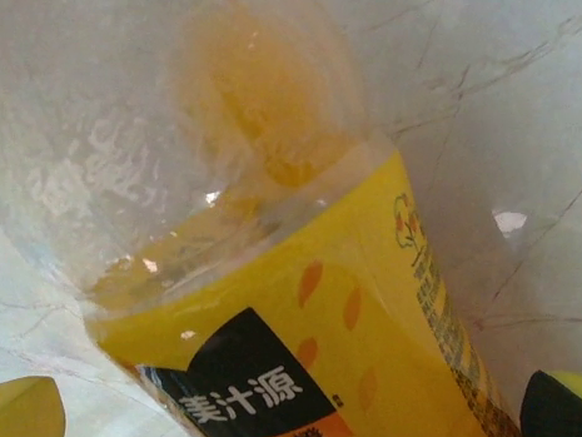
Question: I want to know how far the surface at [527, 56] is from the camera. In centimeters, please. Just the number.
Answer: 9.1

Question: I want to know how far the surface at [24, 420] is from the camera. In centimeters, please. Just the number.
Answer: 8.0

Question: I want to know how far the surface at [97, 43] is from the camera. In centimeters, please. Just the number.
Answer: 11.5

